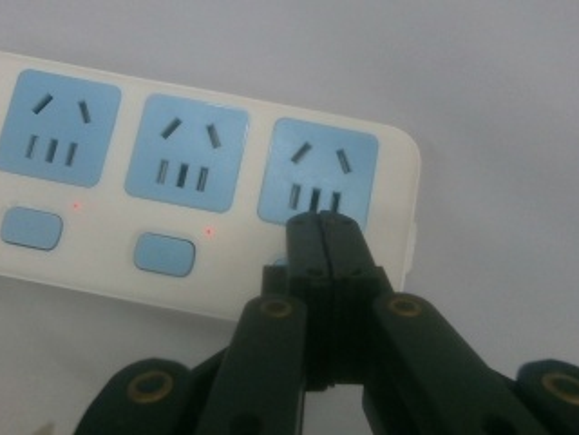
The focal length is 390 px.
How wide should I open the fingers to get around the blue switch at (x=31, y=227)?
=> Roughly 1.1 cm.
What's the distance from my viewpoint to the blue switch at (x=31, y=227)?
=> Looks like 12.0 cm.
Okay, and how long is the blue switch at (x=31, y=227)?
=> Somewhere around 1.8 cm.
